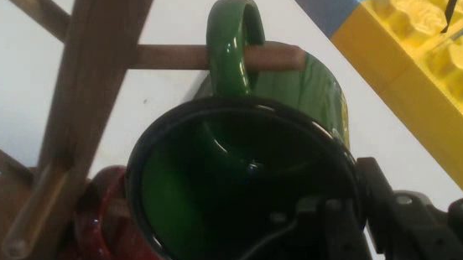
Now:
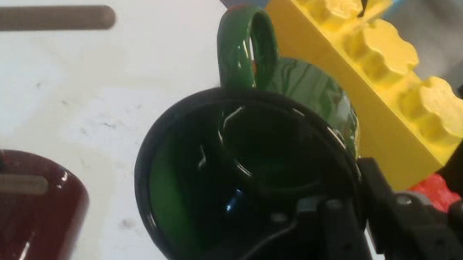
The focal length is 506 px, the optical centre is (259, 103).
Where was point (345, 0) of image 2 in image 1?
[429, 15]
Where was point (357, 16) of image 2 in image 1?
[441, 32]
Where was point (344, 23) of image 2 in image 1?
[427, 39]
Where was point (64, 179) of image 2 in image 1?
hidden
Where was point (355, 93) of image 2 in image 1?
[438, 112]
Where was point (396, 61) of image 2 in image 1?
out of view
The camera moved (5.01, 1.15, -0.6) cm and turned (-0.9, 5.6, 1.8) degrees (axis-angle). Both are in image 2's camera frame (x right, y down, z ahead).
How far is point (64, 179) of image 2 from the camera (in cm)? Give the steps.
Same point in image 1: hidden, so can't triangulate
Depth by eye ≈ 33.3 cm
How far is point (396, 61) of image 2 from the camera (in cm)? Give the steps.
Same point in image 1: out of view, so can't triangulate
Depth by eye ≈ 92.9 cm
